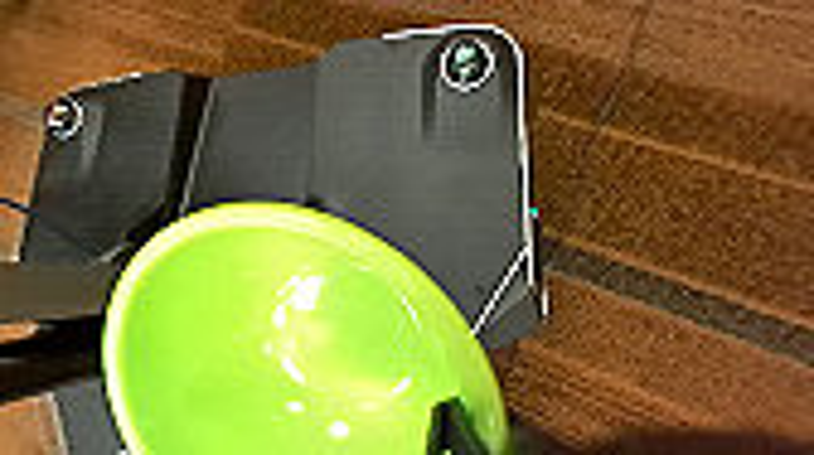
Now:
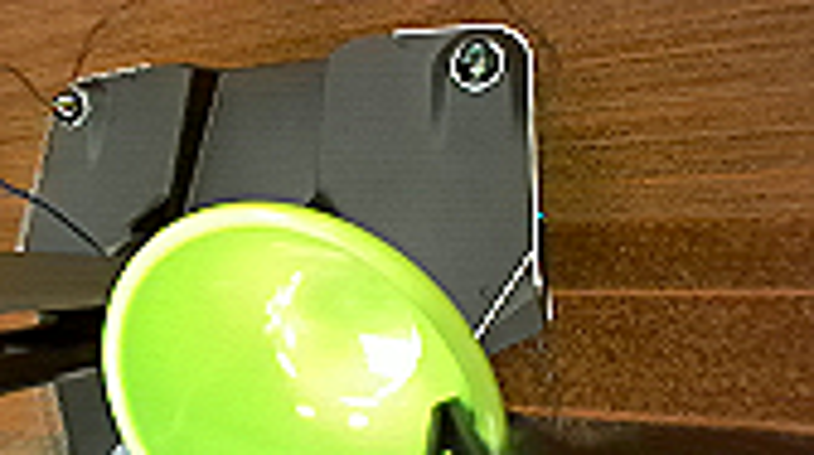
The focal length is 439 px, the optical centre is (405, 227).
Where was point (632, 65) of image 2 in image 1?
out of view
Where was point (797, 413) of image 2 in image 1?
out of view
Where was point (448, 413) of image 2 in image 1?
on the gripper
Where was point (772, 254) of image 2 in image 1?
out of view
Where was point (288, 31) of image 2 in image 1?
out of view
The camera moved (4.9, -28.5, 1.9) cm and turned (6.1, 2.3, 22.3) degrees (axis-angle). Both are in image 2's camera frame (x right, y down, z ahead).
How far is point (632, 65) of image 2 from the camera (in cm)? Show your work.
Match in image 1: out of view, so can't triangulate
Estimated depth ≈ 67.5 cm
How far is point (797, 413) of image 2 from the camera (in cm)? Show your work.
Match in image 1: out of view, so can't triangulate
Estimated depth ≈ 58.5 cm
